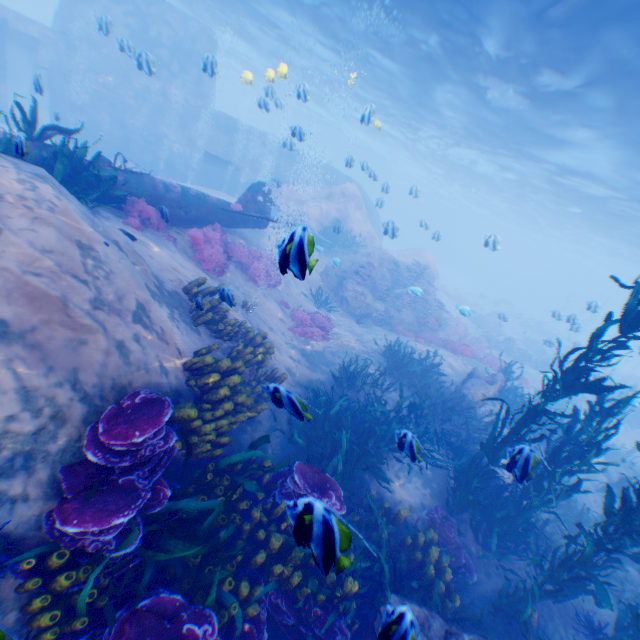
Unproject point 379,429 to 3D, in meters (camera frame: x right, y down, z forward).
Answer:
(1.52, 2.80, 8.20)

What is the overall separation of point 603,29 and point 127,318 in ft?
49.6

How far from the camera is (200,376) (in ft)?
19.0

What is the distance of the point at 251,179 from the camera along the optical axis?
26203mm

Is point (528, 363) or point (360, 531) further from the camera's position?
point (528, 363)

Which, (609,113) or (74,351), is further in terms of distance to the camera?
(609,113)

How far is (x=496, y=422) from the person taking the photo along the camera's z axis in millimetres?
6730

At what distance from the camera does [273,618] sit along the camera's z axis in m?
4.55

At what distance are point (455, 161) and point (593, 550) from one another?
1437 inches

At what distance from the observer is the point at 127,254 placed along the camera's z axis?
5574mm

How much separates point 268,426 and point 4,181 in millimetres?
6008

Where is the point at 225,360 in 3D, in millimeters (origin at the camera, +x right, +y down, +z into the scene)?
(-1752, 751, 5934)

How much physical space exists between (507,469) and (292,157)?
28.7 m

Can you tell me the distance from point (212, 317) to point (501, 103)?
62.7ft

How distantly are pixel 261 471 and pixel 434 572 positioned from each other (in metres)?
3.65

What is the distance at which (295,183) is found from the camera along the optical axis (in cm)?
2428

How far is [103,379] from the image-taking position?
4238 mm

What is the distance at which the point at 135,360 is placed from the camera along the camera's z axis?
186 inches

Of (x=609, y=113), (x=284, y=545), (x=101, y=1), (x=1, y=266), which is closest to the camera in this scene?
(x=1, y=266)

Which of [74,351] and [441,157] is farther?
[441,157]

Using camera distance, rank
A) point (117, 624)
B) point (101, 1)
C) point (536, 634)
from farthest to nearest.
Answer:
point (101, 1)
point (536, 634)
point (117, 624)

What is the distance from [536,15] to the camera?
10.3 meters

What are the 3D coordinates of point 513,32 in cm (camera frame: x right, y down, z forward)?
(698, -1037, 1154)
